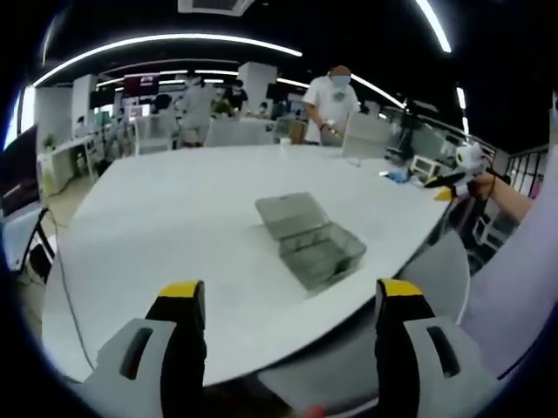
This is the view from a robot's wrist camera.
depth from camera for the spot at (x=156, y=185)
22.9 inches
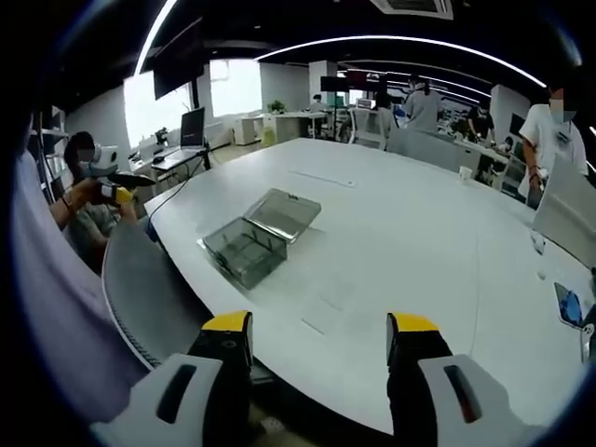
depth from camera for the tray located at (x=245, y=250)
16.8 inches
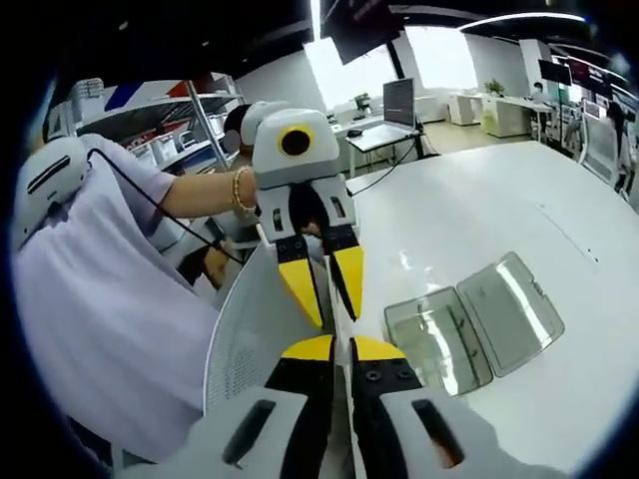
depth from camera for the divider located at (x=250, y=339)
10.0 inches
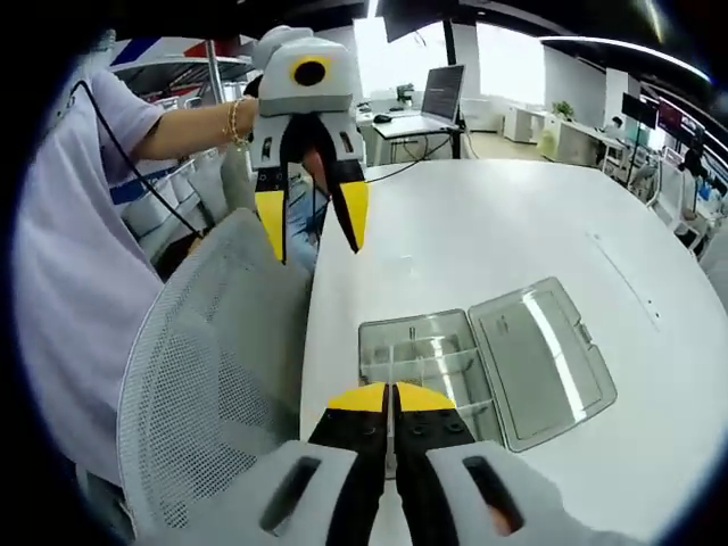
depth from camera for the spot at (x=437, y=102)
29.0 inches
